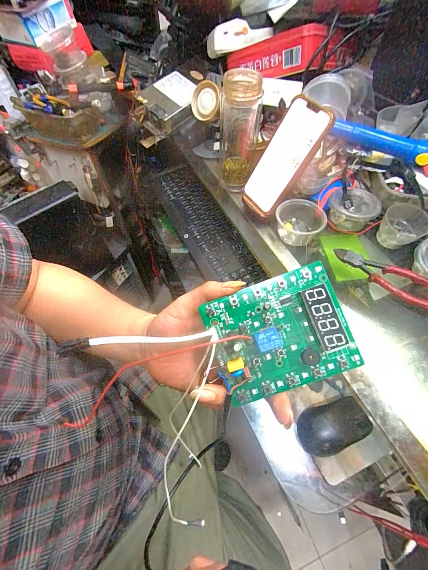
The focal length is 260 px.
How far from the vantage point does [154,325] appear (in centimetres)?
25.7

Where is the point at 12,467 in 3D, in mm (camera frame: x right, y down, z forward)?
(-172, 156, 220)

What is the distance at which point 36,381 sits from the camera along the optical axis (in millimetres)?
259

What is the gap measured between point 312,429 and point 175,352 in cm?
26.8

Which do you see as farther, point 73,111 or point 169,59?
point 169,59

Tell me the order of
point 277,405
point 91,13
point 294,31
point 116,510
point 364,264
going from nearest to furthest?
point 277,405
point 116,510
point 364,264
point 294,31
point 91,13

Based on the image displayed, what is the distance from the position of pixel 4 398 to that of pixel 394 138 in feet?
2.030

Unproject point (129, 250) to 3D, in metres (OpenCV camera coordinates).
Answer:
(-0.301, -0.124, 0.917)

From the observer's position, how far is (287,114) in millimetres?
394

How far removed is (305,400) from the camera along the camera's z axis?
1.380 feet

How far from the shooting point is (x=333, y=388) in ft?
1.415

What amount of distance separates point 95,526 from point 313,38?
0.773 meters

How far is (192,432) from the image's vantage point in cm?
49.3

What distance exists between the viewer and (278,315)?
0.723ft

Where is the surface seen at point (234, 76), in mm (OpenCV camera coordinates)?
(31, -314, 386)

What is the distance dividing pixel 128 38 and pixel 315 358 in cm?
101.6

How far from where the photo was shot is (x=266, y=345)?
0.204 metres

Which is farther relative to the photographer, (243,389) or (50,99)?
(50,99)

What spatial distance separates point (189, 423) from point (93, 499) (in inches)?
9.02

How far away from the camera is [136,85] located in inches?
24.40

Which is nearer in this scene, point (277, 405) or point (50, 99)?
point (277, 405)

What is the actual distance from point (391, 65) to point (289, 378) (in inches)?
23.50

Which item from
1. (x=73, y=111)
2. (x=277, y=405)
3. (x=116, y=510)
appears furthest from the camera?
(x=73, y=111)
